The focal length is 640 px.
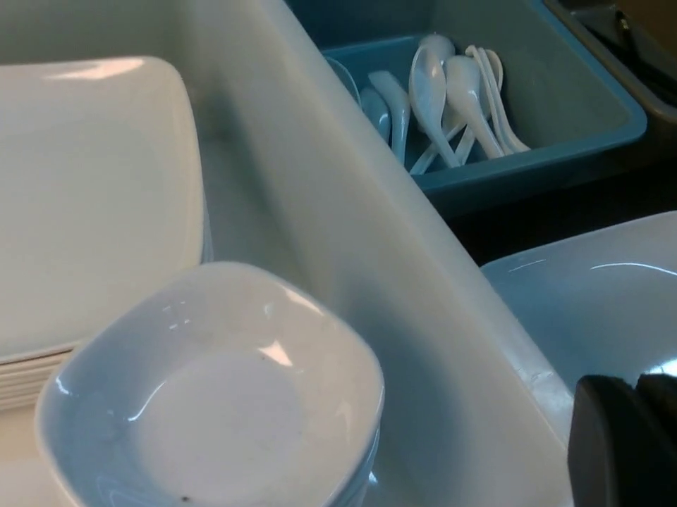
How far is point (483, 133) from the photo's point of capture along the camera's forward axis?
1.774 ft

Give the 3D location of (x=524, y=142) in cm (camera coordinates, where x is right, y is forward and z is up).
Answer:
(17.2, 58.3, 10.3)

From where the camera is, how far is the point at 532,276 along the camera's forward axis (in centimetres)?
45.8

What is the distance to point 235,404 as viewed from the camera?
0.925ft

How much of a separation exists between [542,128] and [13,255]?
42.7 centimetres

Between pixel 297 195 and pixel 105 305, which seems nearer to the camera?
pixel 105 305

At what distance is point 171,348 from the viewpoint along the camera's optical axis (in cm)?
29.1

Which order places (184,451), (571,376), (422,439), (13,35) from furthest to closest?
(13,35) → (571,376) → (422,439) → (184,451)

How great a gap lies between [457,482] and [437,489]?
27 millimetres

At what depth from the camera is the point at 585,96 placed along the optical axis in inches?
20.12

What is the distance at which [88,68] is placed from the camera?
0.473m

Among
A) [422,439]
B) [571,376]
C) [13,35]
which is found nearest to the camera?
[422,439]

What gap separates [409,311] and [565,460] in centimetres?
10.9

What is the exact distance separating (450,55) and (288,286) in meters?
0.407

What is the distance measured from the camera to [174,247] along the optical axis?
385 millimetres

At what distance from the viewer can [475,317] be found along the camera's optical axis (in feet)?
0.925

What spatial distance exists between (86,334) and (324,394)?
0.147 metres

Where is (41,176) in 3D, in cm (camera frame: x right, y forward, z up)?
(-18.8, 42.3, 4.9)

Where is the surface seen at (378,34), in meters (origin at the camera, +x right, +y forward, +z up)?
(0.040, 0.638, 0.219)

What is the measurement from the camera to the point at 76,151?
17.19 inches

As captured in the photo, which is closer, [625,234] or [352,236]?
[352,236]

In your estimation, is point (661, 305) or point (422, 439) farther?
point (661, 305)

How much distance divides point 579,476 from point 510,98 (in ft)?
1.751
